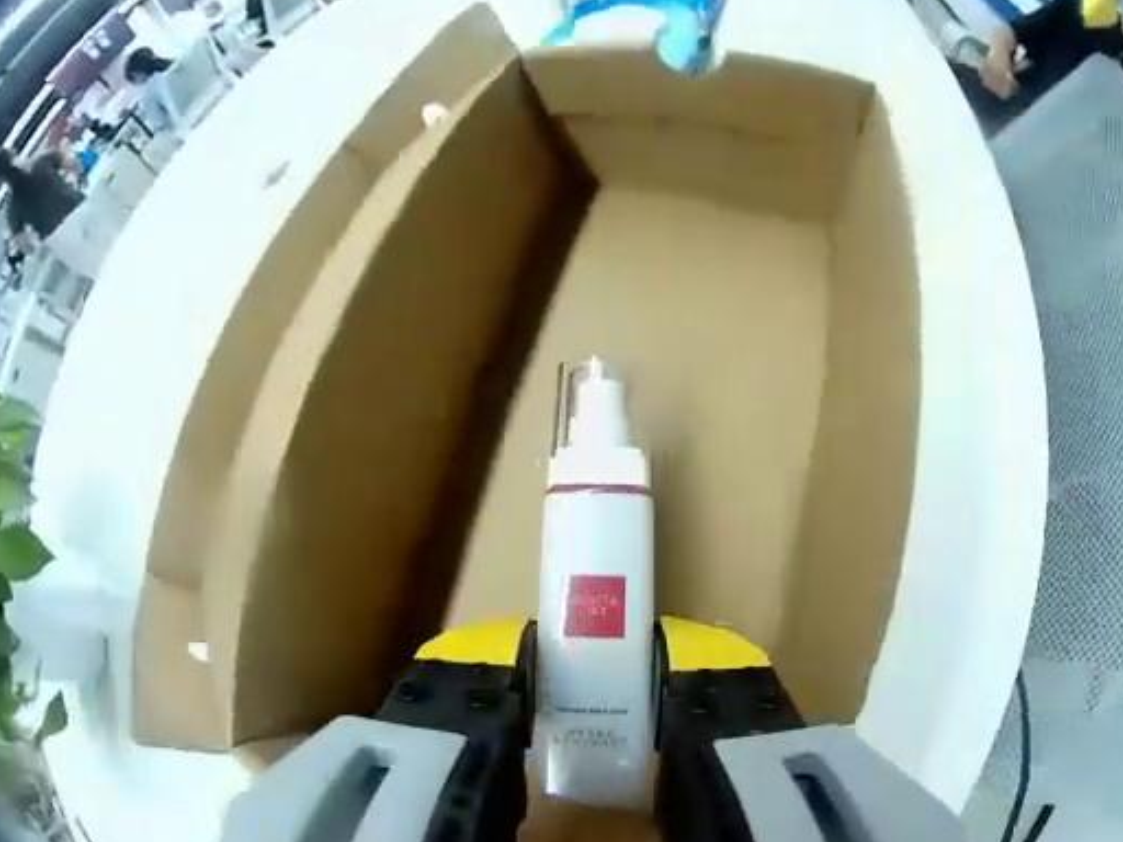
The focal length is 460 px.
**Question:** Quick check: the red label wider than 1.2 inches? Reply YES or NO.
**Answer:** NO

**Question:** Which is closest to the camera between the red label and the brown cardboard shoe box?
**Answer:** red label

